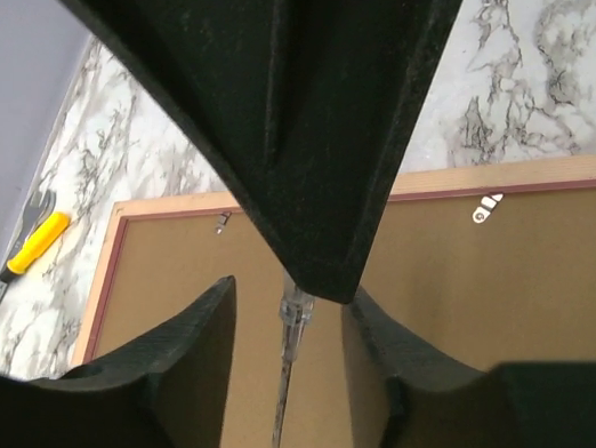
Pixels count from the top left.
(1) How long would a straight line from the spot at pixel (542,431) to the spot at pixel (19,134) be, in millimetres? No need to be exact. Answer in a sentence.
Solution: It comes to 646 millimeters.
(2) In this picture, how far from the camera is the spot at pixel (558,269), in millimetres? No need to be exact. Tell me briefly.
Solution: 235 millimeters, roughly.
(3) Which has the larger distance to the camera, the spot at pixel (542,431) or the spot at pixel (19,134)? Answer in a sentence.
Solution: The spot at pixel (19,134) is further.
